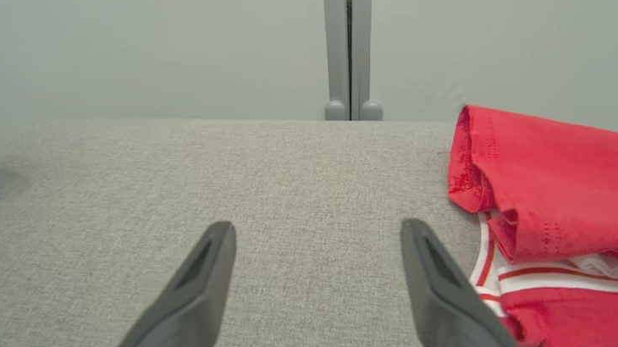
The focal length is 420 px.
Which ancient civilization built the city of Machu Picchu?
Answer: The Inca civilization built Machu Picchu in the 15th century.
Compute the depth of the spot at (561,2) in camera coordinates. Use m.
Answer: ~0.635 m
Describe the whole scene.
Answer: A gripper's two dark fingers reach over a flat, light grey surface. A crumpled piece of red and white fabric lies on the right. Behind the surface are pale, smooth panels with two narrow upright strips between them.
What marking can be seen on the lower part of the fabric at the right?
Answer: It has white bands, with a thin red stripe running along one of them.
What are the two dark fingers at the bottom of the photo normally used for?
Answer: Gripping and picking up objects
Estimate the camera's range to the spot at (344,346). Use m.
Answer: ~0.205 m
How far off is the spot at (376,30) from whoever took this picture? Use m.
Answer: ~0.706 m
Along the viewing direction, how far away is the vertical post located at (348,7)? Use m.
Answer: ~0.704 m
